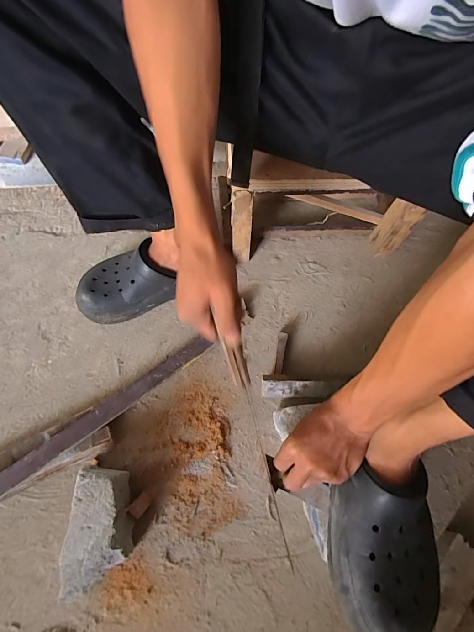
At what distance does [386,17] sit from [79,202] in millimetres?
418

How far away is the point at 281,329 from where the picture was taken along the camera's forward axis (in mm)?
609

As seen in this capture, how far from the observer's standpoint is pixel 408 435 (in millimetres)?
346

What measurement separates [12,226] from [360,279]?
0.719 metres

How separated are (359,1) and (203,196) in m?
0.184

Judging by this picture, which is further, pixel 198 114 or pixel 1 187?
pixel 1 187

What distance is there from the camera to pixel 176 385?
569mm

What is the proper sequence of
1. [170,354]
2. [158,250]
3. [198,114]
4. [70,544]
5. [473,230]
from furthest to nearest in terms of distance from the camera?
[170,354]
[158,250]
[70,544]
[198,114]
[473,230]

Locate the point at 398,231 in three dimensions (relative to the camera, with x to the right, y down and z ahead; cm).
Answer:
(28.7, -14.9, 58.1)

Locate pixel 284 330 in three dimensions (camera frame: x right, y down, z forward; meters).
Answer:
(0.086, 0.027, 0.599)

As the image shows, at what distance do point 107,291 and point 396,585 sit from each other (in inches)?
21.31

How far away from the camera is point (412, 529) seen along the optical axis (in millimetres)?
354

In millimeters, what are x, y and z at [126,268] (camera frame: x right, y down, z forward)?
(-189, -81, 561)

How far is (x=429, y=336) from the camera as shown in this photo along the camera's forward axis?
224 mm

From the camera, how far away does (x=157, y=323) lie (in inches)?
23.90

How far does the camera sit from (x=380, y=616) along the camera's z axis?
1.037 feet

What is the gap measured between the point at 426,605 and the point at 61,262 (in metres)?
0.738

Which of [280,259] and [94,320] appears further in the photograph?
[280,259]

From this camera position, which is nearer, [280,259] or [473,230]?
[473,230]

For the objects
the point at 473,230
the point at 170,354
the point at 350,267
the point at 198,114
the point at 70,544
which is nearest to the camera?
the point at 473,230

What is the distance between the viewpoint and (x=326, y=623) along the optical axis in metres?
0.452

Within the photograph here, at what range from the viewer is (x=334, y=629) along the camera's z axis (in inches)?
17.70

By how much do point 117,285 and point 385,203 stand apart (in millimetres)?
556
